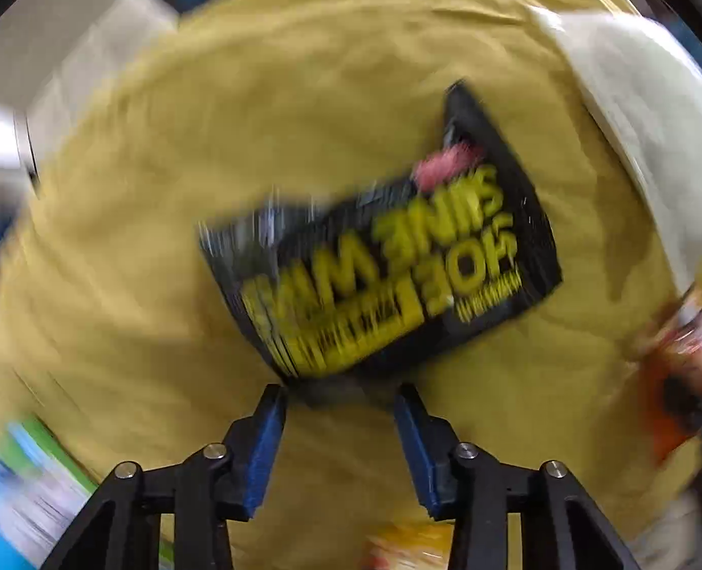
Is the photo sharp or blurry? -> Blurry, with motion blur
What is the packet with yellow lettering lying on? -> It is lying on a wrinkled tan or mustard-coloured surface.
Estimate depth: the black foil wipes packet seen at (x=382, y=274). [millimetres] Just the number. -> 76
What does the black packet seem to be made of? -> Shiny plastic or foil
